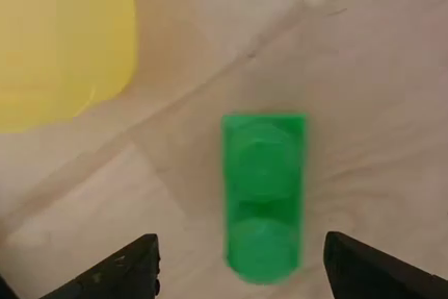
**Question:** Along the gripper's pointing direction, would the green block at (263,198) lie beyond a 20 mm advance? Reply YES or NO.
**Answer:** NO

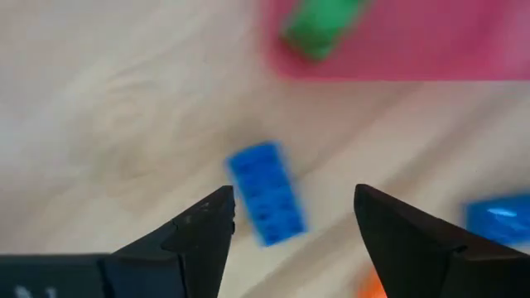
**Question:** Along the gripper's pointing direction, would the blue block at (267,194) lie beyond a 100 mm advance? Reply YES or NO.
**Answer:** NO

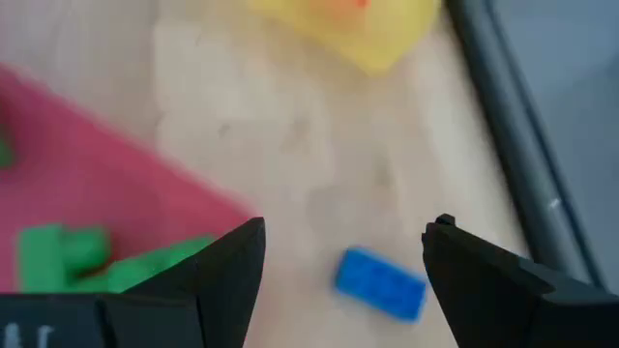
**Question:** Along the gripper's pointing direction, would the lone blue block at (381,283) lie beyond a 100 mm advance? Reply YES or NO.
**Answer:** NO

